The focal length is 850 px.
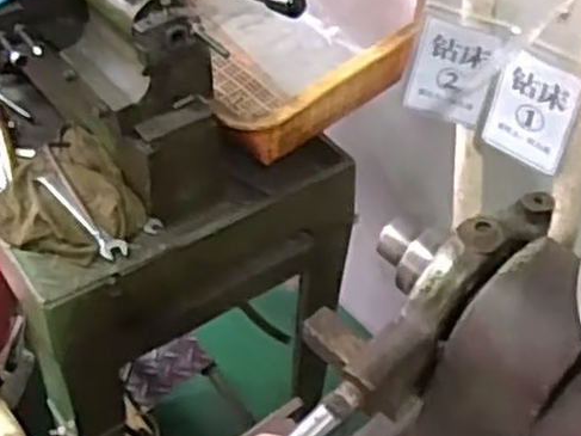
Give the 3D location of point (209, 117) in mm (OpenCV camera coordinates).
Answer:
(-81, -99, 829)

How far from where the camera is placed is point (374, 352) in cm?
48.6

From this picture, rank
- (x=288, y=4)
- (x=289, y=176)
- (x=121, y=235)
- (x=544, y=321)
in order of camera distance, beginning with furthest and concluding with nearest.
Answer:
(x=289, y=176)
(x=121, y=235)
(x=288, y=4)
(x=544, y=321)

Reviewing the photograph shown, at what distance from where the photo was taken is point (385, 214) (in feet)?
4.510

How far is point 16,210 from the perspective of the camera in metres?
0.835

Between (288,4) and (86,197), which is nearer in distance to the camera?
(288,4)

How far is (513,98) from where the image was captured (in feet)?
2.079

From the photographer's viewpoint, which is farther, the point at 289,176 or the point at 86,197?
the point at 289,176

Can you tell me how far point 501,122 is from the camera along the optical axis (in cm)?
65.3

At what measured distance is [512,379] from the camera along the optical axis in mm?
459

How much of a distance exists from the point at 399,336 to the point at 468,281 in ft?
0.163

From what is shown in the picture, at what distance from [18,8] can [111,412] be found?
0.447 meters

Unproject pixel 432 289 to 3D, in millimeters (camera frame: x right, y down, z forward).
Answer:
(80, 40, 491)

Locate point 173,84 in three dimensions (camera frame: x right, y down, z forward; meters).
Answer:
(-0.114, -0.130, 0.809)

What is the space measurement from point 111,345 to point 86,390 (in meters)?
0.054

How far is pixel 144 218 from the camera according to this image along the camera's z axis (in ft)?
2.737

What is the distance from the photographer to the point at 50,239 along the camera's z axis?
2.640 ft

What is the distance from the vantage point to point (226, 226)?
85.5cm

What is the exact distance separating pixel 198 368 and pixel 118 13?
0.820m

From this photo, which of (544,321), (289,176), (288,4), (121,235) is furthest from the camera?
(289,176)

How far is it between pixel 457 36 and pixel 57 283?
1.392 feet

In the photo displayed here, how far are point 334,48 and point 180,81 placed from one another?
28.9 cm
